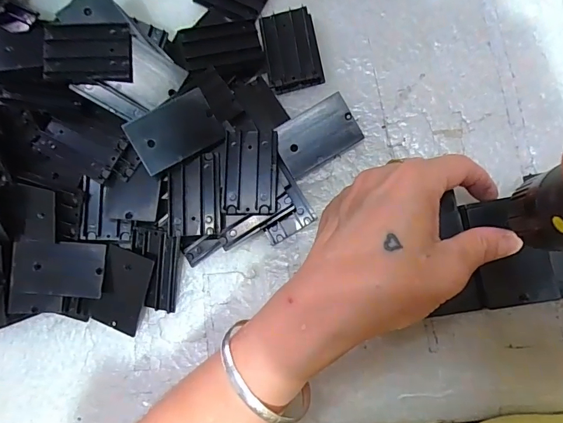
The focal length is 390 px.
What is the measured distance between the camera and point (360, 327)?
0.17 meters

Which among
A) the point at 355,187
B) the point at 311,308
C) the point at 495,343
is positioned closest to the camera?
the point at 311,308

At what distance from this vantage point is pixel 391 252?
17.5 centimetres

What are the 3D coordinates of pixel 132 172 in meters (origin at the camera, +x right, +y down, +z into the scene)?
(-0.100, -0.026, 0.265)

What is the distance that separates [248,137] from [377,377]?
6.81 inches

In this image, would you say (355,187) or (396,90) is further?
(396,90)

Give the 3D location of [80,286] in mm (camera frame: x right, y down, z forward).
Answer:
(-134, 50, 263)

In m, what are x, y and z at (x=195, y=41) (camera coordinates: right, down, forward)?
(-0.059, -0.118, 0.273)

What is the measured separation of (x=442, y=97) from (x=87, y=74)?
0.23 m

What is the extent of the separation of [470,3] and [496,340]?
22.4 centimetres

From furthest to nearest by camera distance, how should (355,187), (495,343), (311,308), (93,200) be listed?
(93,200), (495,343), (355,187), (311,308)

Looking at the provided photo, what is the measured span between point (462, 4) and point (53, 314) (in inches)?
14.20

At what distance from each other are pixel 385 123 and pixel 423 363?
0.16 meters

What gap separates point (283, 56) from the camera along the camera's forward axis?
27.5 cm

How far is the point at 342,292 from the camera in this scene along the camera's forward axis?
17.1 centimetres

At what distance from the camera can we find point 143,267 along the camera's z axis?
26.5 cm

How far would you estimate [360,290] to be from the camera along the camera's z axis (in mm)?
170

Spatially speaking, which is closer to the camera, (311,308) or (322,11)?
(311,308)

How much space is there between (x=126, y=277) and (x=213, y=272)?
0.06 metres

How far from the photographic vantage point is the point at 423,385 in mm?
238

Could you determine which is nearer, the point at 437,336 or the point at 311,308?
the point at 311,308

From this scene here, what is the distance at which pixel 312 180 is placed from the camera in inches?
10.67

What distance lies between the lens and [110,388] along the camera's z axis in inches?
10.54
